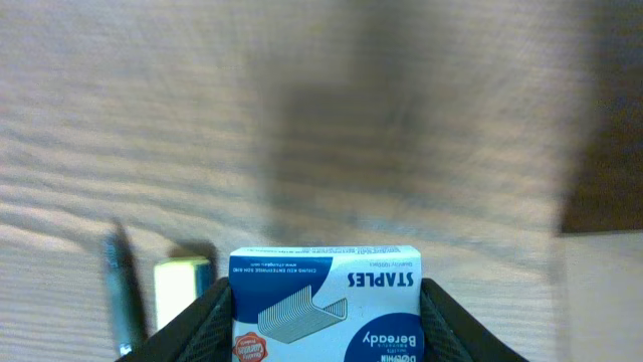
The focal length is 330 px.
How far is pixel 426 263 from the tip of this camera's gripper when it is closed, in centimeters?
7.1

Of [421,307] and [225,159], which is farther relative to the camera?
[225,159]

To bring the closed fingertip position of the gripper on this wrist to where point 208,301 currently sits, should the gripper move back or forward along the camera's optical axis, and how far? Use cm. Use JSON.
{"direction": "back", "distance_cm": 1.8}

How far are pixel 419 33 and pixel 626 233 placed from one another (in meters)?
0.128

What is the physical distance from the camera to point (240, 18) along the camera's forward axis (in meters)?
0.152

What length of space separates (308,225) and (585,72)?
0.464 ft

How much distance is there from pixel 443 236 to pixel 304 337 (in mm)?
90

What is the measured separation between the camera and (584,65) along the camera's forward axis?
5.66 inches

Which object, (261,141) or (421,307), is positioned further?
(261,141)

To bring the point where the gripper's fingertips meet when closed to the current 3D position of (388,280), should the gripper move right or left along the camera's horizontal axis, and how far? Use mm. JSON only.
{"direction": "right", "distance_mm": 17}

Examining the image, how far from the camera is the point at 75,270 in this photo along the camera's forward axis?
6.20 inches

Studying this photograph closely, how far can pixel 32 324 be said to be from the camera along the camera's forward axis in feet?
0.522

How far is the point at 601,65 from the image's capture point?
0.471ft

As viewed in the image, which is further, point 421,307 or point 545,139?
point 545,139

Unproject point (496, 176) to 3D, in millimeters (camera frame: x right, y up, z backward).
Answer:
(77, 2, -146)

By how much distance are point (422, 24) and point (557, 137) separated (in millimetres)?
79

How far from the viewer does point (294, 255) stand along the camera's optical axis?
86mm

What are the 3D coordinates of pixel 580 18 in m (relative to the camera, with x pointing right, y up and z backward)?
(0.114, 0.072, -0.144)

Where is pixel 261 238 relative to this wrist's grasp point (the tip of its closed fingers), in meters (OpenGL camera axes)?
(-0.028, 0.007, -0.057)

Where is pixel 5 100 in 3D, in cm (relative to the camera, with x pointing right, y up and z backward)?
(-15.7, 4.0, -15.9)

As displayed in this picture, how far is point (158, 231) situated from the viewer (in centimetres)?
15.5

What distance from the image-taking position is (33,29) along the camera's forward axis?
158mm

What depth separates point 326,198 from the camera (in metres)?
0.150

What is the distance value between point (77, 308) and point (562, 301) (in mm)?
228

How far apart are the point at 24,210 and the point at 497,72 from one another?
0.770ft
